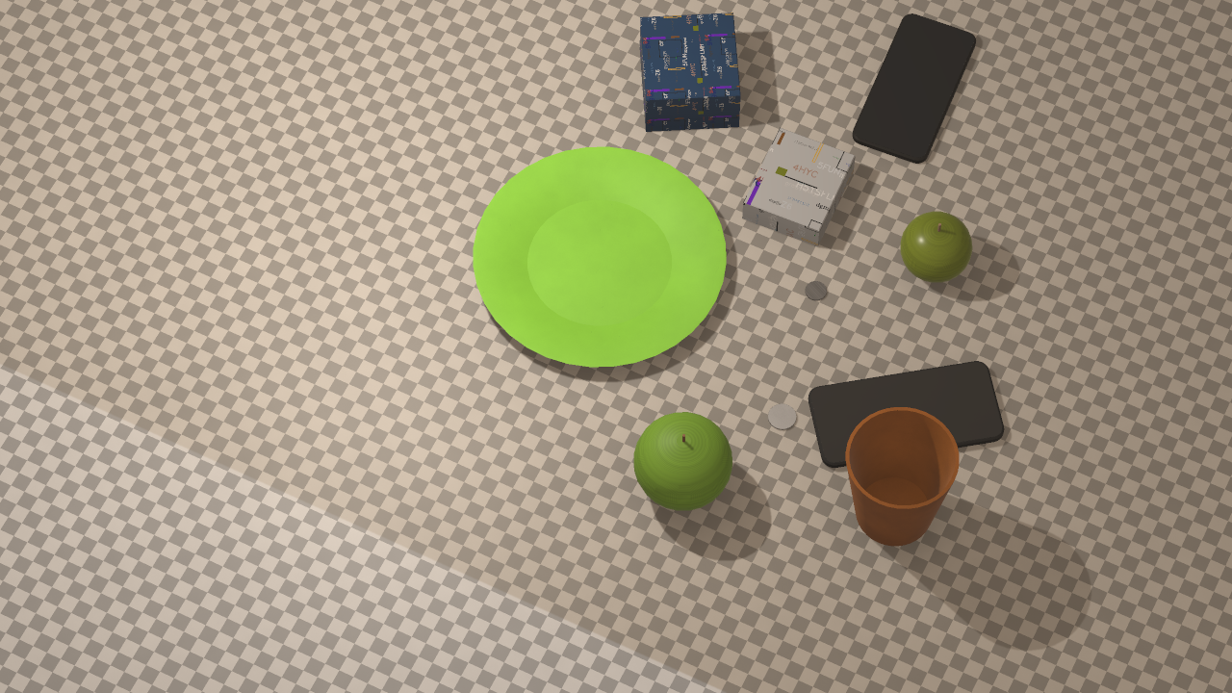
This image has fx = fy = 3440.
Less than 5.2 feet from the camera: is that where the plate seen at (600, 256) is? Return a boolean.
False
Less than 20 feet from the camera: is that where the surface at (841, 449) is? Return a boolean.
True
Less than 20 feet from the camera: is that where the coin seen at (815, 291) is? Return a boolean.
True
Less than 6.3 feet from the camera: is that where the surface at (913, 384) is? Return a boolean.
False
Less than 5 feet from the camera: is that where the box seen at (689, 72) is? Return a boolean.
False
